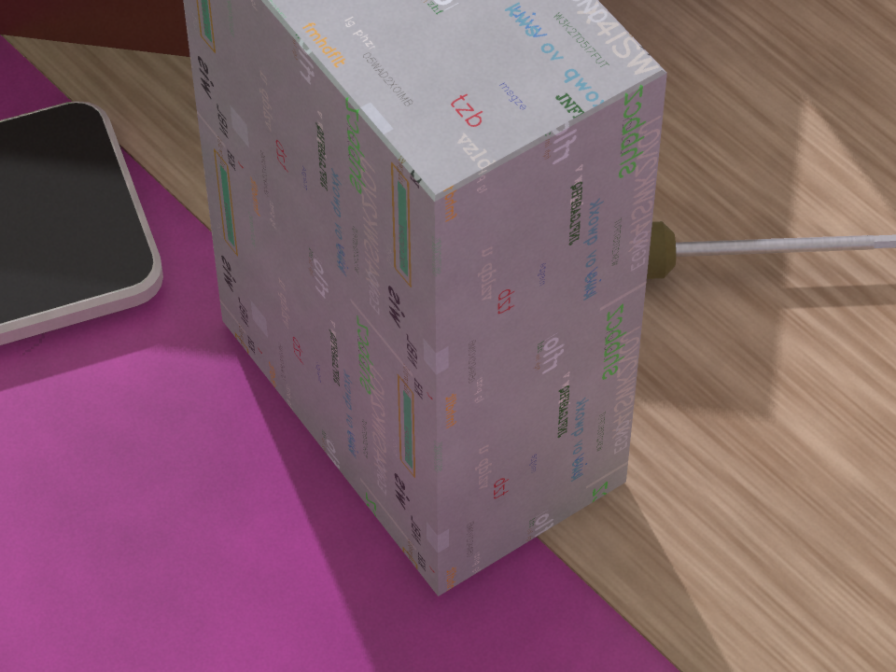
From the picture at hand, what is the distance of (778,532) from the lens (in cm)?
69.1

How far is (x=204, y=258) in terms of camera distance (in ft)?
2.427

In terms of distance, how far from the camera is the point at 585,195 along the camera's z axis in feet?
1.906

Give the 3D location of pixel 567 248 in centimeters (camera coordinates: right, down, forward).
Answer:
(2.6, -1.9, 59.3)

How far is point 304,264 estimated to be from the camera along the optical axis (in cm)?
64.0

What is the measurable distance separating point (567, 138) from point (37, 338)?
0.215 meters

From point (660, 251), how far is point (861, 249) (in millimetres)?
54

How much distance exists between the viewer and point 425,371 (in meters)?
0.604

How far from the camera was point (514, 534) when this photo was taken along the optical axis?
68.1 centimetres

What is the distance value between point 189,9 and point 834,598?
214 millimetres

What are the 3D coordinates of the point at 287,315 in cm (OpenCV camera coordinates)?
(-3.9, -0.5, 67.3)

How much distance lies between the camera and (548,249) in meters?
0.588

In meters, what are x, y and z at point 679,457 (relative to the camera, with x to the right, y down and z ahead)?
(0.059, 0.031, 0.703)

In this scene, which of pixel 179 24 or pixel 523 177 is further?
pixel 179 24

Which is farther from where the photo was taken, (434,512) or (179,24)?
(179,24)

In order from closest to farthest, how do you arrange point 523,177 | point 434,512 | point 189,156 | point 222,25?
point 523,177 < point 222,25 < point 434,512 < point 189,156

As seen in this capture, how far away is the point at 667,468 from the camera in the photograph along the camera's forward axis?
27.62 inches

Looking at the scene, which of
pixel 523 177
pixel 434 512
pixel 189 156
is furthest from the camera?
pixel 189 156

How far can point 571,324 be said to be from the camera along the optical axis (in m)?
0.619

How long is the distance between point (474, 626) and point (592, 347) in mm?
86

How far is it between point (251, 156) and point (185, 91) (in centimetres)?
14.1

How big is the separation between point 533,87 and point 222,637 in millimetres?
183

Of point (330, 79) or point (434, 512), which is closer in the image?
point (330, 79)
